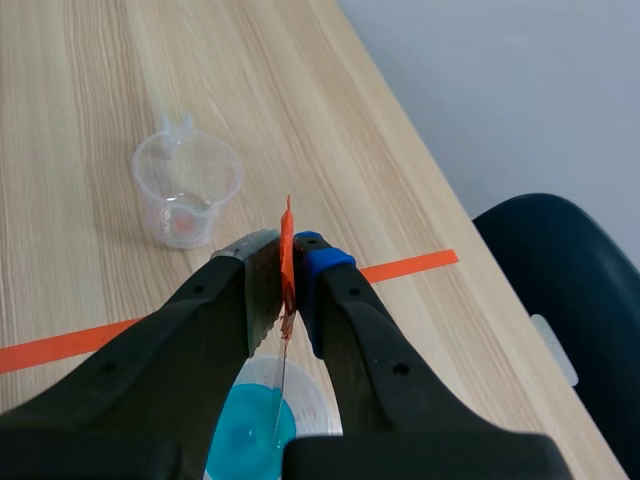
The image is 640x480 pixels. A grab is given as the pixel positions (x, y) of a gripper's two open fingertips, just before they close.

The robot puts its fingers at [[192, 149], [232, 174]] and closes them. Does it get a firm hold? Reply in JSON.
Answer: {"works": false, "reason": "too_narrow"}

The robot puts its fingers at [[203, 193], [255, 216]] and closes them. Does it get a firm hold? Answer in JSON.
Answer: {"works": true}

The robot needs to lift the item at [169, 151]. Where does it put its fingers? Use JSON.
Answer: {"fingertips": [[196, 207], [230, 235]]}

